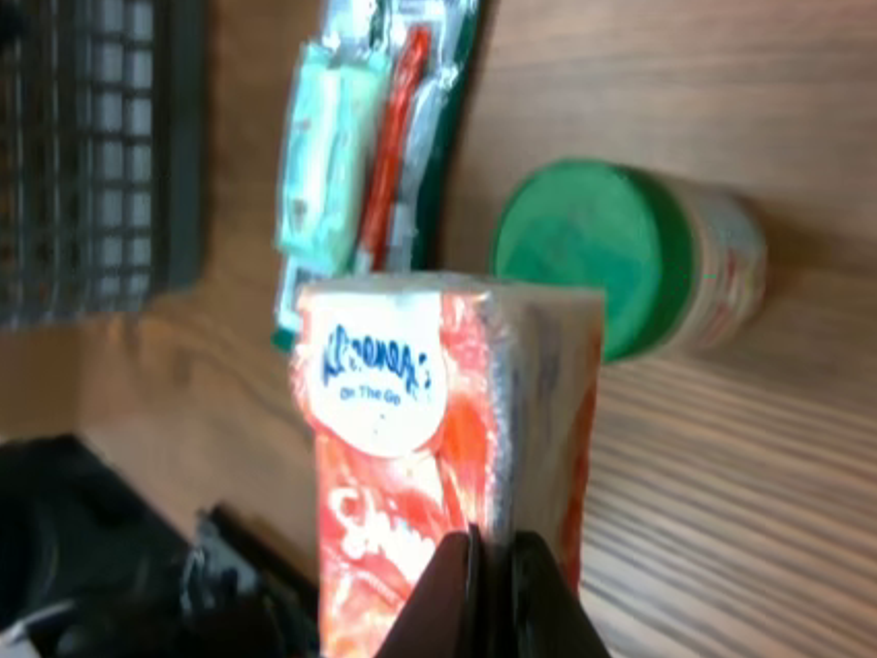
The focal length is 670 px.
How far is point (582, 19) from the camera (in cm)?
29.9
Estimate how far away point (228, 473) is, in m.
0.568
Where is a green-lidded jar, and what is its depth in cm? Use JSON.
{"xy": [618, 229], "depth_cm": 19.4}
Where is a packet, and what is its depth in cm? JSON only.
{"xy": [444, 372], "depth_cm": 9.6}
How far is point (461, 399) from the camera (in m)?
0.094
